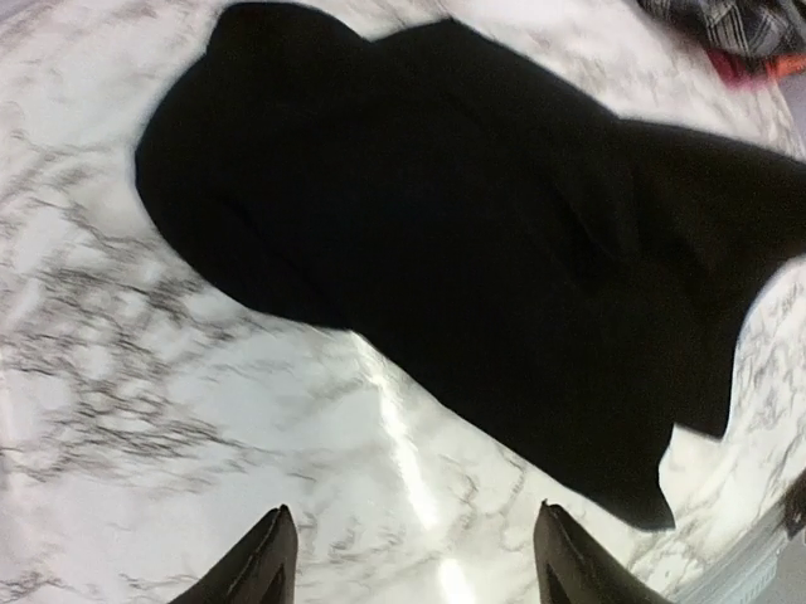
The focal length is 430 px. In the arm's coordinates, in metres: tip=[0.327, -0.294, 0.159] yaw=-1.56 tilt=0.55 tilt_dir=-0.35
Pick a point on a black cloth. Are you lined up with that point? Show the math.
Black cloth: at (558, 261)
Going straight down, the gripper lands at: (360, 421)
Offset right in the image ≈ 0.123 m
Offset up in the image ≈ 0.096 m
Image right, in the arm's axes = (cos(yaw), sin(yaw)) = (cos(-1.56), sin(-1.56)) = (0.011, -1.000)
Image up, in the arm's axes = (-sin(yaw), cos(yaw)) = (1.000, 0.011)
Move = offset right · image right + offset up · image up = 0.123 · (0.011, -1.000) + 0.096 · (1.000, 0.011) = (0.097, -0.122) m
New position = tip + move = (0.327, -0.294) + (0.097, -0.122) = (0.424, -0.416) m
Distance to move = √(0.097² + (-0.122)²) = 0.156 m
Lined up (within 0.02 m)? 0.156 ≥ 0.02, so no
